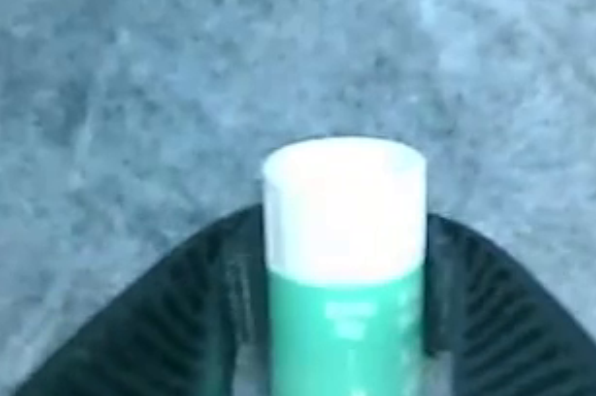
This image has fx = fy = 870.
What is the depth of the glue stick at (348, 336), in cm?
11.4
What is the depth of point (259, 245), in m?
0.12
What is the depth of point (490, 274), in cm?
11.2
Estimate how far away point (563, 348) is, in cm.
9.9
